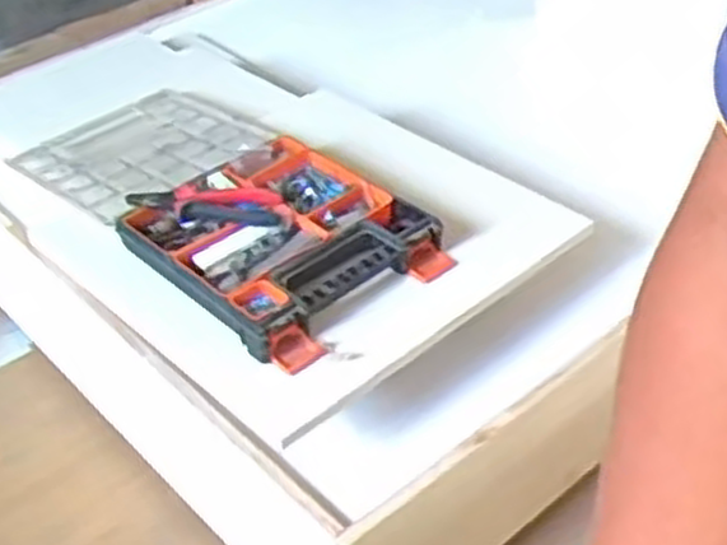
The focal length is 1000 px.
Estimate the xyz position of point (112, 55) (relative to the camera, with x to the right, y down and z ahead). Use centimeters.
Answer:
(-44.5, -38.5, 176.2)

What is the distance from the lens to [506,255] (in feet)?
4.056

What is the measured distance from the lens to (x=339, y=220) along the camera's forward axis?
123.3cm

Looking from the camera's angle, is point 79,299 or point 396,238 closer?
point 396,238

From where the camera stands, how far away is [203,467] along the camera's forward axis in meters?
1.249

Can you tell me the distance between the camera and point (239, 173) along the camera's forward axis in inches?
51.87

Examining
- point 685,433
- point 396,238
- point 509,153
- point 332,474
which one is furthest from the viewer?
point 509,153

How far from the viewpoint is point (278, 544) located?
117.1 cm

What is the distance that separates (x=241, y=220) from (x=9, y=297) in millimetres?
588

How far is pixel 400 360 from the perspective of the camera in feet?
3.684

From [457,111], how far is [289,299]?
82.5cm

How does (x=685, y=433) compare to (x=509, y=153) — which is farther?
(x=509, y=153)

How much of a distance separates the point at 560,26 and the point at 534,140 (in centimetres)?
21.6

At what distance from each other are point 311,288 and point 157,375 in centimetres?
22.4

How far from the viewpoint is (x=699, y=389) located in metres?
0.321

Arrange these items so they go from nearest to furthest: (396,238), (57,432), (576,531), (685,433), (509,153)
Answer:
(685,433)
(396,238)
(576,531)
(57,432)
(509,153)

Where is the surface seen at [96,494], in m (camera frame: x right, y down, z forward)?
(-0.391, 0.325, 1.455)

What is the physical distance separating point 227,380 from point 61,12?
1.583 meters

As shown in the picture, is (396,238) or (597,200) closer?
(396,238)

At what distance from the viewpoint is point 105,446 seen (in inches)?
59.36

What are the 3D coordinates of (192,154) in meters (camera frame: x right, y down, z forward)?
(-0.241, -0.167, 1.411)

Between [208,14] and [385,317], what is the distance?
112.1 centimetres

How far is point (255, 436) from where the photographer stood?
3.505 feet
